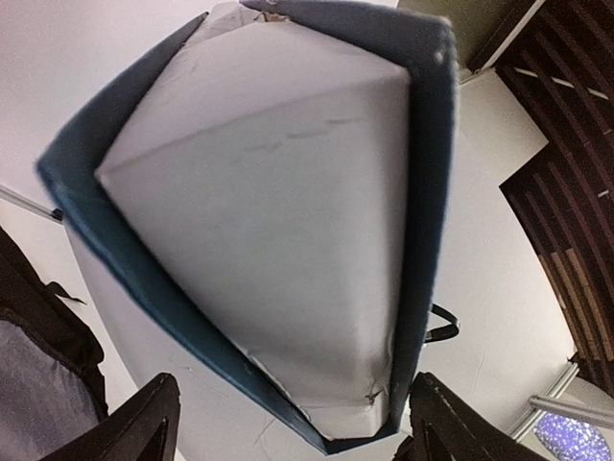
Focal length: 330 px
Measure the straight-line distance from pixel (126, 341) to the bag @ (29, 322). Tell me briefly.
Roughly 382 millimeters in a straight line.
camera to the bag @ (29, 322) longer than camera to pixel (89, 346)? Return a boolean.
false
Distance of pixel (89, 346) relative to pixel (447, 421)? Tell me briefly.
Looks like 437 millimeters.
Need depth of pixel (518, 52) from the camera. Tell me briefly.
Its depth is about 1365 millimeters.
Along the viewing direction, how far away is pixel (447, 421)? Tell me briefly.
That's 68 millimeters.
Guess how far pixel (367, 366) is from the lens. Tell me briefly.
Its depth is about 73 millimeters.
